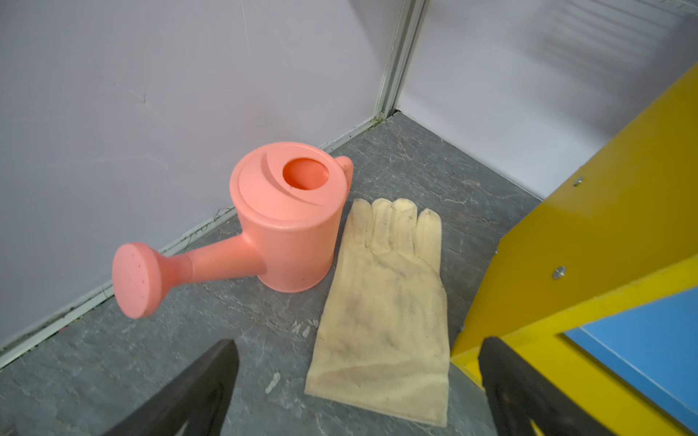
Scanning upward from the bottom edge of the image, which of the pink watering can at pixel (x=282, y=246) or the cream work glove at pixel (x=379, y=367) do you hit first?
the cream work glove
Which of the pink watering can at pixel (x=282, y=246) or the cream work glove at pixel (x=379, y=367) survives longer if the picture is cropped upward from its bottom?
the pink watering can
